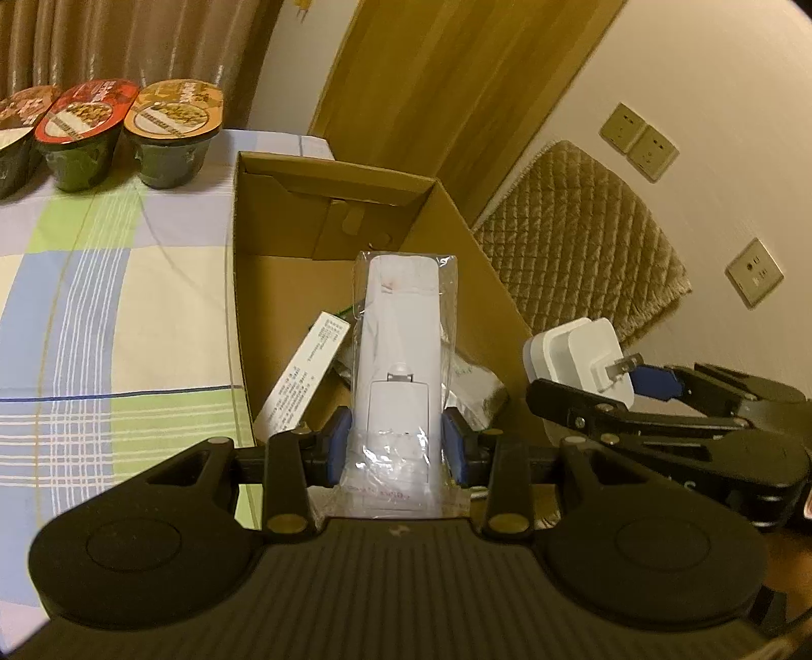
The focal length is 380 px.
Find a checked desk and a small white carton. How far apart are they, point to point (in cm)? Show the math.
Checked desk: pixel (101, 305), depth: about 27.8 cm
Small white carton: pixel (304, 371), depth: about 25.4 cm
Offset in the image plane: about 22.2 cm
Depth offset = 27.8 - 25.4 = 2.4 cm
Straight-line distance = sqrt(offset in the image plane^2 + depth offset^2) = sqrt(22.2^2 + 2.4^2) = 22.3 cm
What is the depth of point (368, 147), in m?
0.669
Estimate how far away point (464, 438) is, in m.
0.110
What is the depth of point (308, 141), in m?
0.585
